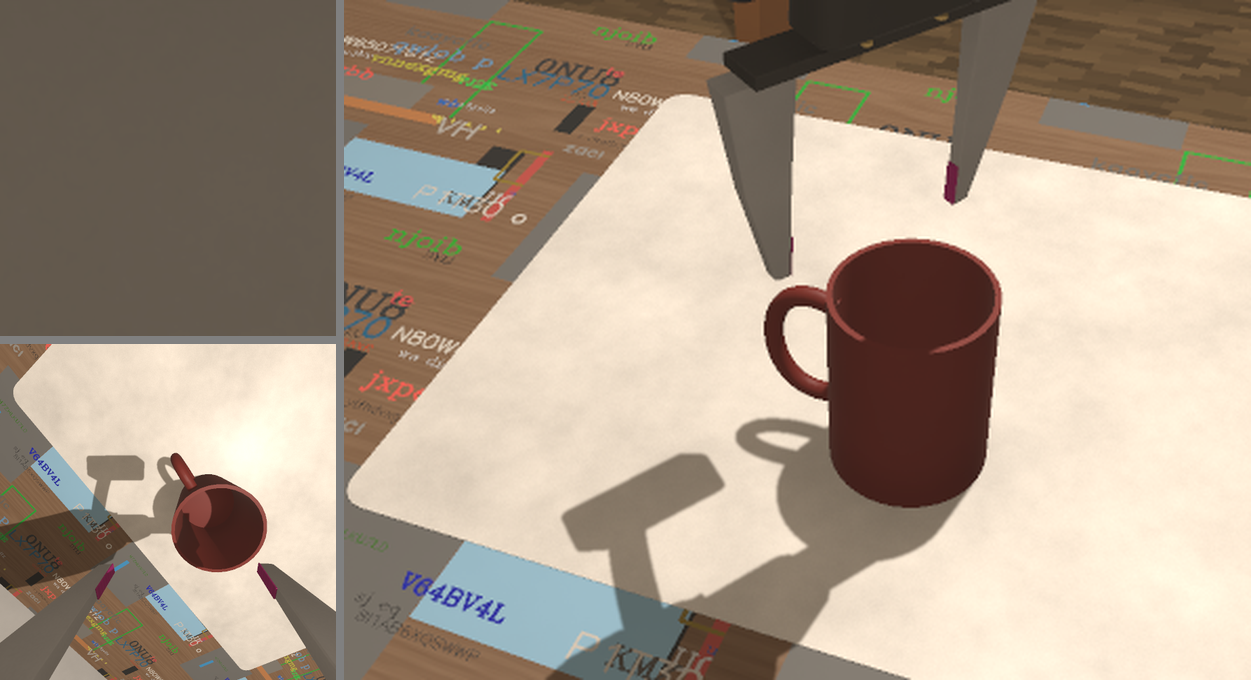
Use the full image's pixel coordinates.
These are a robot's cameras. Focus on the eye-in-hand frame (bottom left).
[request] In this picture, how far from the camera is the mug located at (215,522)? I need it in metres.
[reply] Approx. 0.241 m.
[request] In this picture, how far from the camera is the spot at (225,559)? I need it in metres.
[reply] Approx. 0.161 m.
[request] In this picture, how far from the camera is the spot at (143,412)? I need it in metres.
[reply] Approx. 0.216 m.
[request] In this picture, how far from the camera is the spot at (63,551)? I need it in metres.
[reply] Approx. 0.293 m.
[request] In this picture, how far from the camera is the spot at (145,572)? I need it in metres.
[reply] Approx. 0.286 m.
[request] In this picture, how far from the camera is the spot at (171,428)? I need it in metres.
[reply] Approx. 0.217 m.
